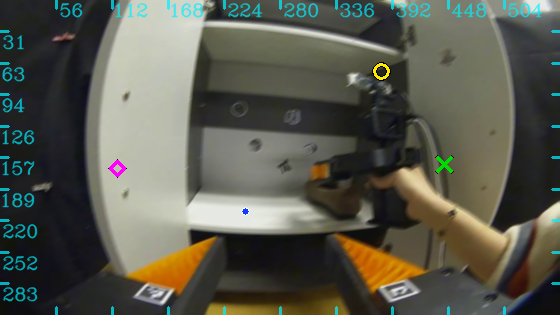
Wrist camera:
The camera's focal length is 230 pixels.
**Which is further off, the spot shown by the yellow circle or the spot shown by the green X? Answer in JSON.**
{"answer": "spot shown by the yellow circle"}

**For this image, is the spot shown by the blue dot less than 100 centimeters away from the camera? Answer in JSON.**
{"answer": true}

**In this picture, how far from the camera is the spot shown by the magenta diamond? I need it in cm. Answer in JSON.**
{"answer_cm": 16.3}

